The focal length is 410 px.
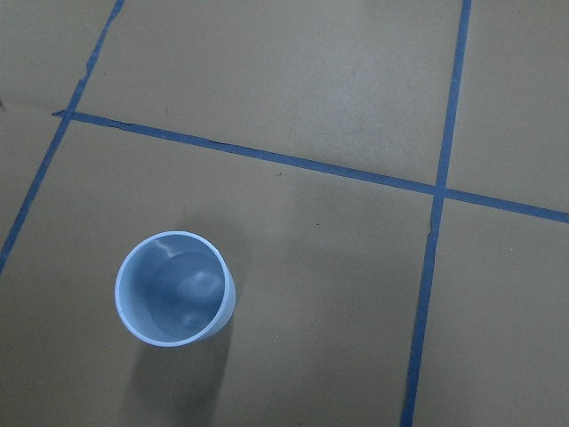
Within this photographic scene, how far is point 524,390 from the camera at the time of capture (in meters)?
0.35

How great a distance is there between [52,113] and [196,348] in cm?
29.8

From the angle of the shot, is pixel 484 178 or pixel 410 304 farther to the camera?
pixel 484 178

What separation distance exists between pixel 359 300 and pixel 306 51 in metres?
0.28

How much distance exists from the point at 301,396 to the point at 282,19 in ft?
1.31

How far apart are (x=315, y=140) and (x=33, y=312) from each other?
0.32 meters

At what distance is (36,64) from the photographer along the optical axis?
46.6 cm

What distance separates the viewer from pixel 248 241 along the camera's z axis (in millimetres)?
396

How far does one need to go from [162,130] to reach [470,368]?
1.229 ft

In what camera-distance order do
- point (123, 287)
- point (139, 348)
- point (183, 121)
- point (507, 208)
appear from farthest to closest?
1. point (183, 121)
2. point (507, 208)
3. point (139, 348)
4. point (123, 287)

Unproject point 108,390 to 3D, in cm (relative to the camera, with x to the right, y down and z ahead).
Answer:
(-15.6, 15.6, 36.0)

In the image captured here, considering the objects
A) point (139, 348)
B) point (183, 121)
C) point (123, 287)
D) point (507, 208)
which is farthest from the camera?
point (183, 121)

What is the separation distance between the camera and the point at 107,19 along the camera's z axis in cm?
48.3

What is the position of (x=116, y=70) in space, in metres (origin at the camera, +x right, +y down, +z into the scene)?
(-0.189, -0.158, 0.460)

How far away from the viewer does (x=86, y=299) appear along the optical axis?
0.38m

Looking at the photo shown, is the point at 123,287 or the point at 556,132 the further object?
the point at 556,132

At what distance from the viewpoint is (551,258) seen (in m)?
0.38

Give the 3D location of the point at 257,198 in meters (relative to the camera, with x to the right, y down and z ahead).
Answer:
(-0.028, -0.013, 0.409)

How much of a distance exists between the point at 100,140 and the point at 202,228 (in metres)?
0.15

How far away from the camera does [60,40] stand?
0.47 metres

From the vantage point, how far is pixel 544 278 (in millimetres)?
377

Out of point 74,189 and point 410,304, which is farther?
point 74,189

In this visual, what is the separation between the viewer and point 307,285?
38.2 cm
